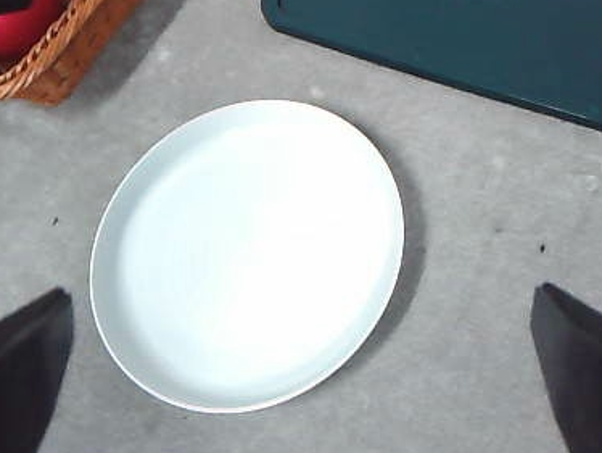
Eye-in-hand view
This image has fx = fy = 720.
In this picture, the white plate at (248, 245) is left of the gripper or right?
Left.
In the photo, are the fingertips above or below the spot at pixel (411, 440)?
Above.
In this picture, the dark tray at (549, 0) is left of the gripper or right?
Right.
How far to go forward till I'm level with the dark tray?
Around 346 mm.
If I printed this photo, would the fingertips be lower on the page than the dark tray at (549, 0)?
Yes.
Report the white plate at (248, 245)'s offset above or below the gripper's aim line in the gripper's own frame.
141 mm down.
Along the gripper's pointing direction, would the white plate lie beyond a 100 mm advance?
Yes.
